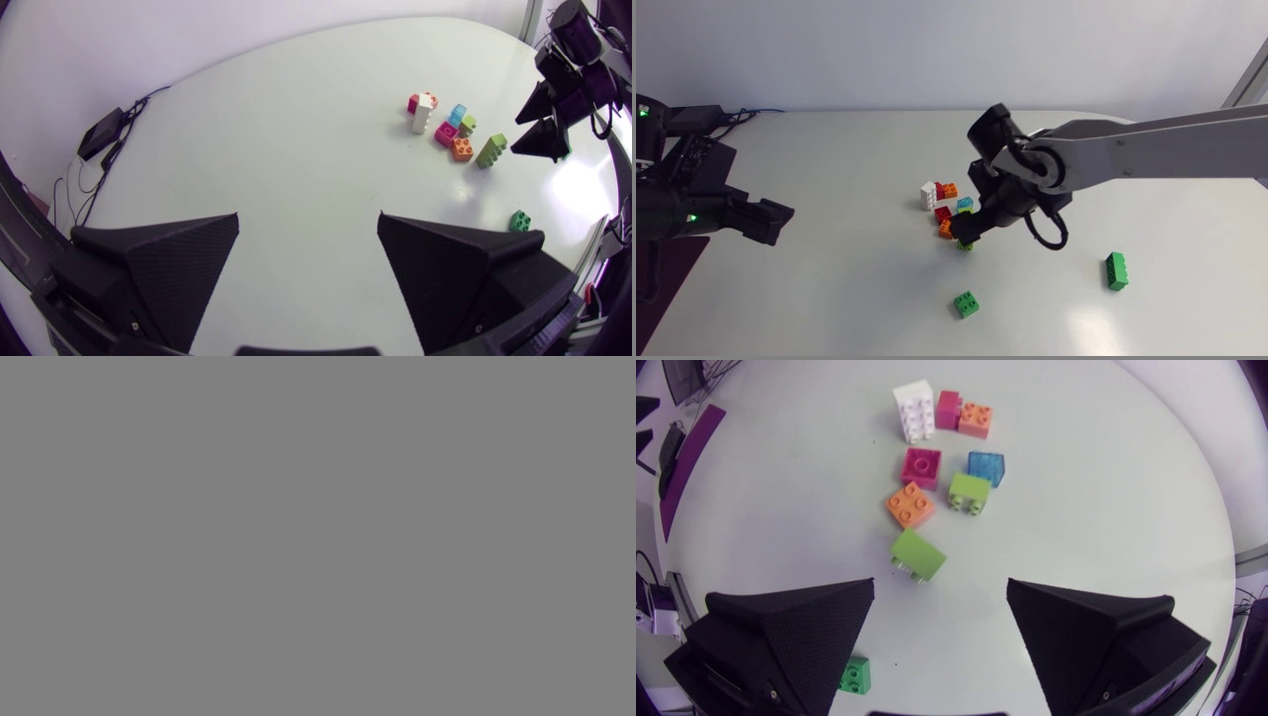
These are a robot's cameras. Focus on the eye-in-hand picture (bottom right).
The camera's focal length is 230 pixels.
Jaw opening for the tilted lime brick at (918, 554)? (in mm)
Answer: 22
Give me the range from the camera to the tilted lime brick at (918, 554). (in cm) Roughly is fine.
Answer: 13
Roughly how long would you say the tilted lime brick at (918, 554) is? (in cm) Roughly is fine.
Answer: 3
